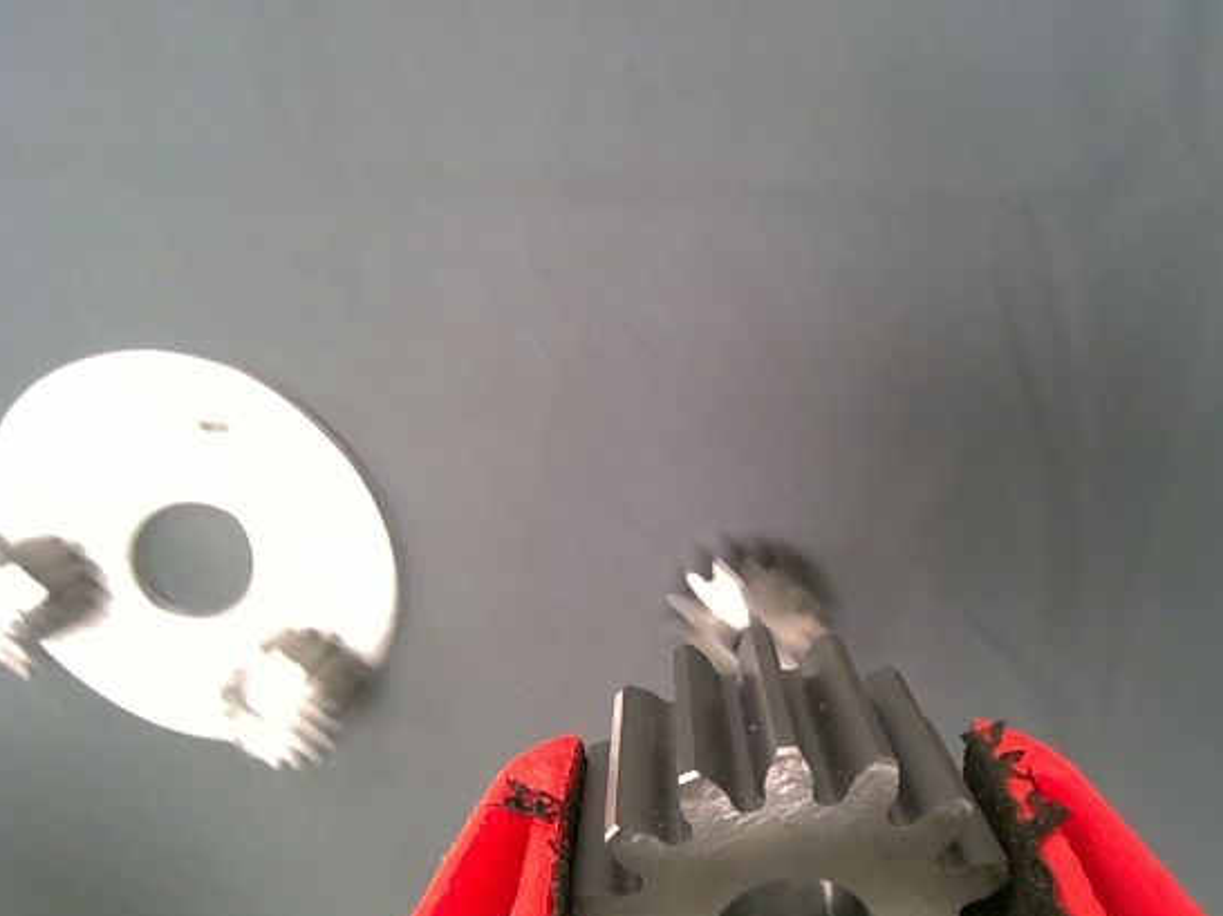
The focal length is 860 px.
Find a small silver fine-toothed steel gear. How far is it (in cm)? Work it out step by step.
Pixel: (787, 849)
Edge pixels: (579, 847), (1000, 847)
Size in the image = 1000 − 579 = 421 px
Real size ≈ 3.9 cm
Depth = focal length × real size / size in the image = 860 × 3.9 / 421 = 8.0 cm
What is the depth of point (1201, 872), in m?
0.330
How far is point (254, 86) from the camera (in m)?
0.257
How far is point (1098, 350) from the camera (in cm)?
28.9
